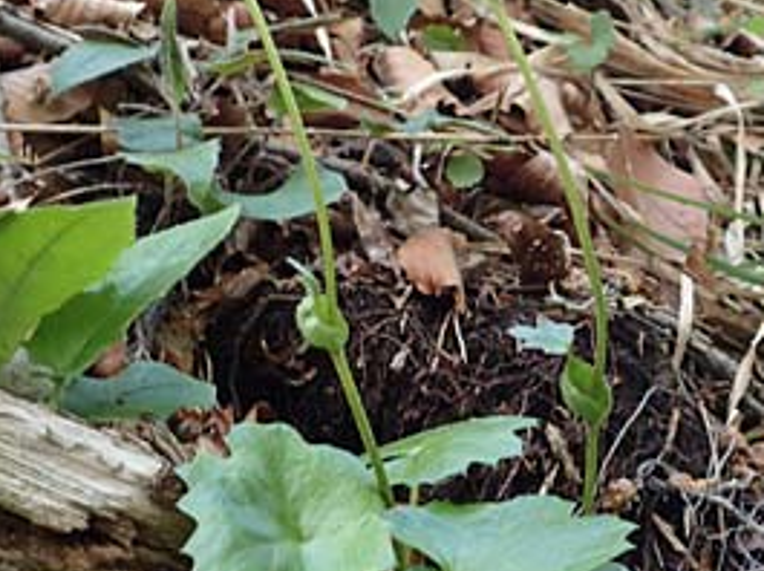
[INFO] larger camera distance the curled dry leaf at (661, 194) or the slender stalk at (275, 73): the curled dry leaf
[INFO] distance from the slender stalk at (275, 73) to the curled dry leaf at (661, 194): 17.6 centimeters
